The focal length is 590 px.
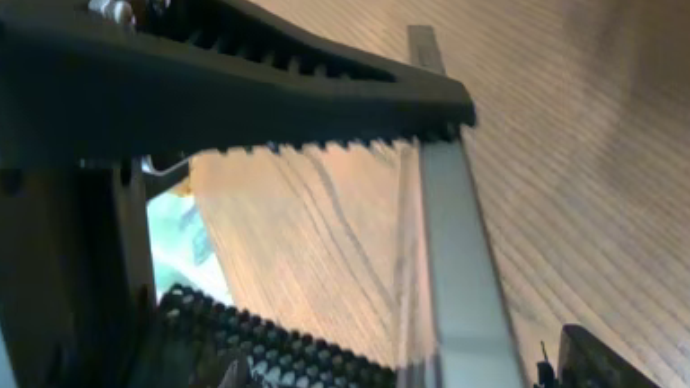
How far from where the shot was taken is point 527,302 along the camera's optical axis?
26.3 cm

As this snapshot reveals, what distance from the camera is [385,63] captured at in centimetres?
11.1

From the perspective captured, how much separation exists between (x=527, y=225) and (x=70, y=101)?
224 millimetres

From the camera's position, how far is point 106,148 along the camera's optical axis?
0.266 ft

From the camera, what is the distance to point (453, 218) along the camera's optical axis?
0.077 metres

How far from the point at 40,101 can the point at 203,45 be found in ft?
0.139

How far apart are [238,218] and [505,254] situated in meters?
0.398

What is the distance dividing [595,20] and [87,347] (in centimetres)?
22.1

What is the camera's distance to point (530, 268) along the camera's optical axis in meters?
0.262

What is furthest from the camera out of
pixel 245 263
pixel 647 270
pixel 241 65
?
pixel 245 263

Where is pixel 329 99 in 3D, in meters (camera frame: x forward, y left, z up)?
(0.090, 0.002, 0.015)

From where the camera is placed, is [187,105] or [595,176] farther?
[595,176]

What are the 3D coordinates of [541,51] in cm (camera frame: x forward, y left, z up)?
(26.3, -9.1, 6.6)

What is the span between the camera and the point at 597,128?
0.233 metres

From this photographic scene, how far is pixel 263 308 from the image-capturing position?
54.8 cm

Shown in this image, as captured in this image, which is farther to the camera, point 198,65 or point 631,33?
point 631,33

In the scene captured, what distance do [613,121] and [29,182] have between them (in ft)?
0.677

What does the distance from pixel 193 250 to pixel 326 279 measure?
1.593 ft

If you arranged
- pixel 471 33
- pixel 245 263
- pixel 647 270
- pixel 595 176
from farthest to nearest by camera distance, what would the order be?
pixel 245 263
pixel 471 33
pixel 595 176
pixel 647 270

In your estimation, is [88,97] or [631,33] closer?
[88,97]

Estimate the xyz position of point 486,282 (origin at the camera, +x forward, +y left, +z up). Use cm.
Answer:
(6.4, -1.6, -1.0)

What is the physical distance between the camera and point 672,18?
206 mm

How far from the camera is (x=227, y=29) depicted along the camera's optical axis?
113 mm
